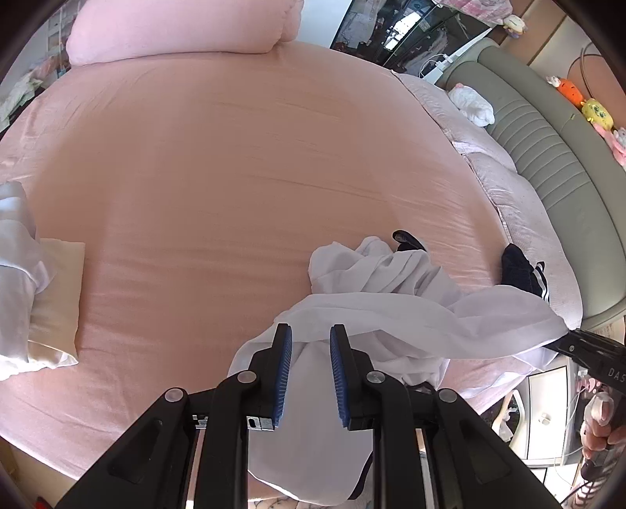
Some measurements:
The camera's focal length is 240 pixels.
What's the as-the-crow-flies distance from the point at <233, 315> to the point at <369, 214> in millimeters? Answer: 227
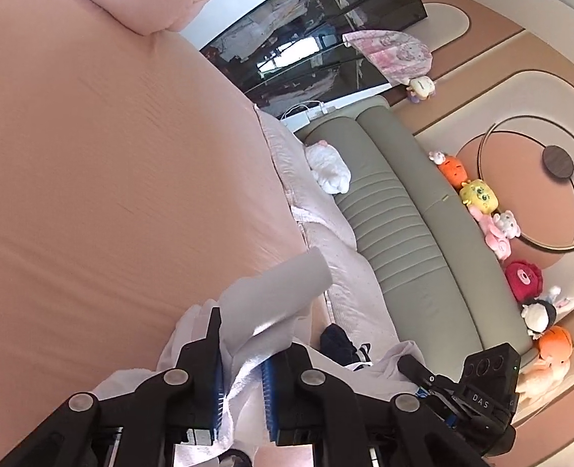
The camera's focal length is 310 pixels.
What's the as-the-crow-flies distance from the point at <431, 57> to the point at <341, 130> in millimeters? Answer: 886
